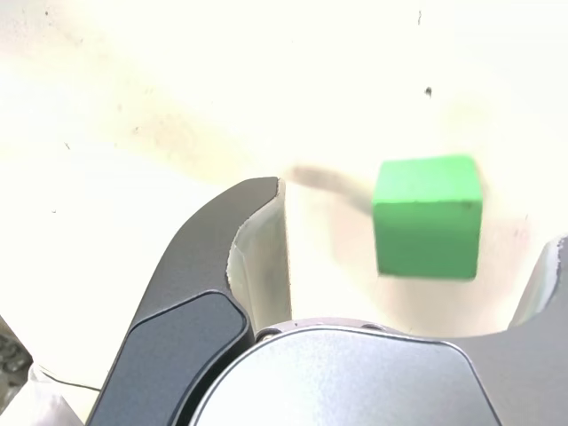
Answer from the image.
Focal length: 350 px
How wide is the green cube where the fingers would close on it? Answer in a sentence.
To fit around the green cube, the fingers should spread 4.1 centimetres.
